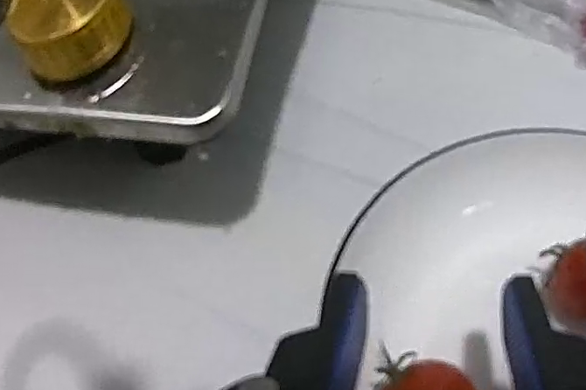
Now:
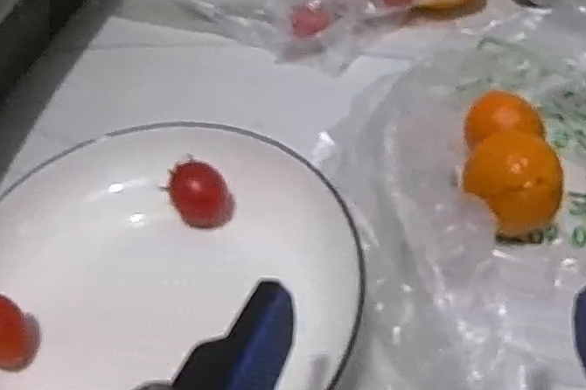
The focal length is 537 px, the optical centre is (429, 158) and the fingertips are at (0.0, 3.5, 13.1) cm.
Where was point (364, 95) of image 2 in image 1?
out of view
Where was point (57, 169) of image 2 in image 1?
[437, 170]
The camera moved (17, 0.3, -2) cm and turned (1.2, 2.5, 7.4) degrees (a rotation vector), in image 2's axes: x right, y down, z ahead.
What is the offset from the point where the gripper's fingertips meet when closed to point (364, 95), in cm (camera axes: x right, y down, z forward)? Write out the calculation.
Match in image 1: out of view, so can't triangulate
Depth: about 26.2 cm
Right of the camera = (x - centre x) * depth / focal length = (364 - 429) * 26.2 / 537 = -3.2 cm
Down from the camera = (y - centre y) * depth / focal length = (95 - 158) * 26.2 / 537 = -3.1 cm
From the fingertips = (right, down, depth) - fingertips = (-3.2, -3.1, 26.2) - (0.0, 3.5, 13.1) = (-3.2, -6.6, 13.1) cm
Is that point where the fingertips would close? no
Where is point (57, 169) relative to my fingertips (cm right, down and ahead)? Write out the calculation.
Match in image 1: (437, 170)
Lens distortion: too large to triangulate
Depth: about 20.6 cm
Right of the camera: about -17.3 cm
Down from the camera: about 0.5 cm
From the fingertips = (right, down, depth) - fingertips = (-17.3, 0.5, 20.6) - (0.0, 3.5, 13.1) = (-17.3, -3.0, 7.5) cm
Is that point where the fingertips would close? no
